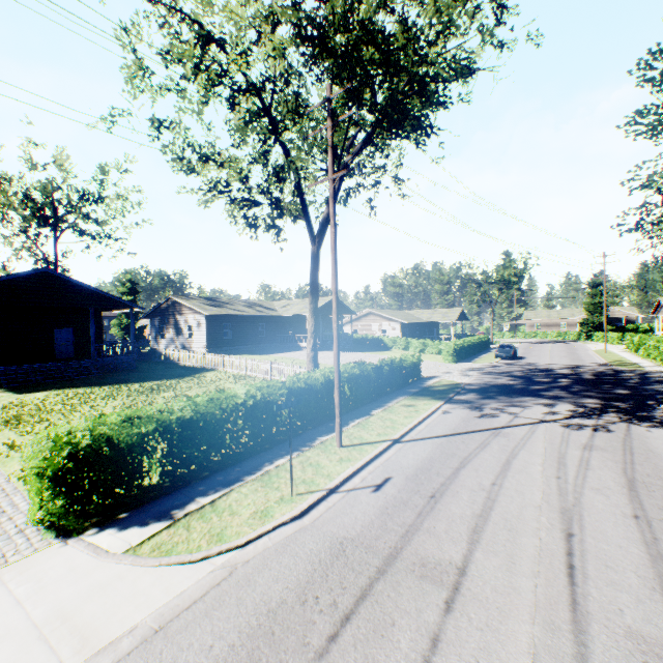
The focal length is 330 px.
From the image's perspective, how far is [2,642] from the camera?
174 inches

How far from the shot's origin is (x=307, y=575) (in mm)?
5504

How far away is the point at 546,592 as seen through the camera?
5051mm

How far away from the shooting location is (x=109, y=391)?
1773 cm

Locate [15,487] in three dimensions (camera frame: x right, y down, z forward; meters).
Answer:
(-8.03, 3.95, 8.41)

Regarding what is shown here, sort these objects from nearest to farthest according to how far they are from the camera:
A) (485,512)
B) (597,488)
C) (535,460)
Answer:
(485,512), (597,488), (535,460)

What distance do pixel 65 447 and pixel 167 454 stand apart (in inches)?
92.3

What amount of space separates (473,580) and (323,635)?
8.36ft

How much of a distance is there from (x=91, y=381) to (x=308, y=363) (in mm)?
12787

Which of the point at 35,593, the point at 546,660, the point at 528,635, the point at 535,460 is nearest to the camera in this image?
the point at 546,660

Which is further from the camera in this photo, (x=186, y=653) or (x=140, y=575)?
(x=140, y=575)

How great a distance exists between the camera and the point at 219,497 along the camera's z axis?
7.96m

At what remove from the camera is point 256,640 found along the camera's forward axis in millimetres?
4379

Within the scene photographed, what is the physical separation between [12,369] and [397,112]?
2485 cm

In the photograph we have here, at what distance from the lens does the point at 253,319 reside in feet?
124

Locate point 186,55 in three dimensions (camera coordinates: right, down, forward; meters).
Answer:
(-5.47, -10.46, 12.55)

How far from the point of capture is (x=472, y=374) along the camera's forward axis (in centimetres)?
2611

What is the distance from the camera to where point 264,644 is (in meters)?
4.32

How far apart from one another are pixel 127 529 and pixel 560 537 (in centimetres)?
856

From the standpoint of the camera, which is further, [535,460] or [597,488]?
[535,460]

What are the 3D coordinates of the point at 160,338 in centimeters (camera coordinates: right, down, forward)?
(-1923, 76, 3719)

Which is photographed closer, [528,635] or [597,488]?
[528,635]

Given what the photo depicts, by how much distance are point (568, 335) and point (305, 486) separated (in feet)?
249
